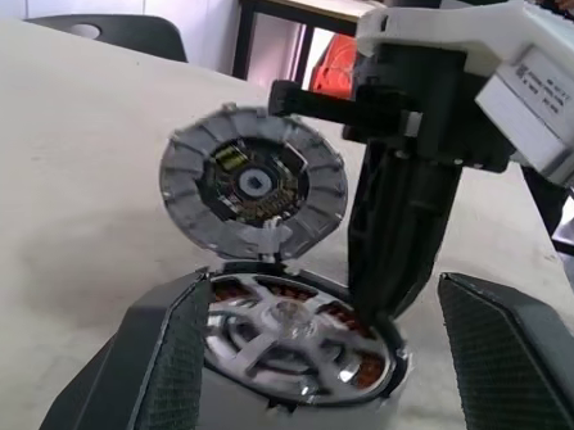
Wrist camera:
Prompt: With scissors working up from the picture's bottom, which of the lid or the shiny spoked rotor do they reach first?
Response: the shiny spoked rotor

Prompt: Sweeping your gaze up the frame from its lower edge, which would you notice first, the shiny spoked rotor or the lid?
Response: the shiny spoked rotor

